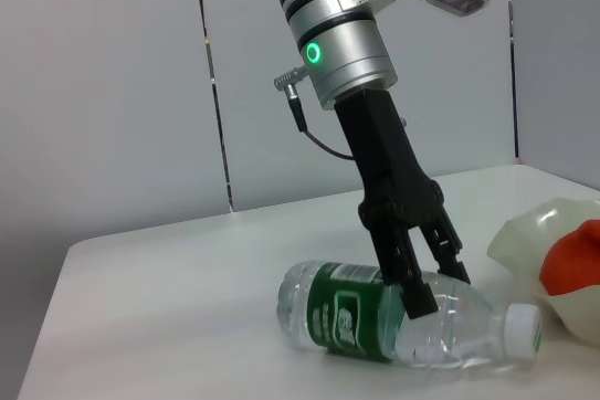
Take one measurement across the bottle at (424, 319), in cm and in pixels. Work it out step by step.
Physical span ≈ 18.2 cm
Edge pixels: (278, 304), (541, 332)
Apparent span = √((541 - 278)² + (332 - 304)²) = 264 px
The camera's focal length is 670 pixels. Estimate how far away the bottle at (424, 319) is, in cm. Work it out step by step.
Depth = focal length · physical span / apparent span = 670 · 18.2 / 264 = 46.2 cm
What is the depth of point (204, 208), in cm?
86.1
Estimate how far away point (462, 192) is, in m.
0.834
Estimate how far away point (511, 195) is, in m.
0.804
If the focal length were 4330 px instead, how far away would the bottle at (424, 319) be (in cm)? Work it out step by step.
Depth = focal length · physical span / apparent span = 4330 · 18.2 / 264 = 298.5 cm
